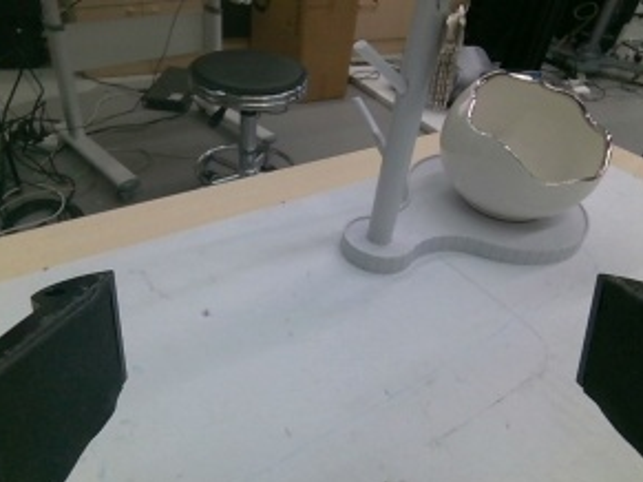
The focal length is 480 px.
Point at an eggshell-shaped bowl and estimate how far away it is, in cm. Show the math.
Location: (515, 177)
Opposite edges: (464, 92), (575, 203)
Span in pixels = √((575 - 464)² + (203 - 92)²) = 157 px
True span ≈ 12.6 cm
Distance from the camera = focal length × true span / span in pixels = 480 × 12.6 / 157 = 38.5 cm
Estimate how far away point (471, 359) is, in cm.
31.1
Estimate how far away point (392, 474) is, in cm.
24.6
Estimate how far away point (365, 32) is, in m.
2.763
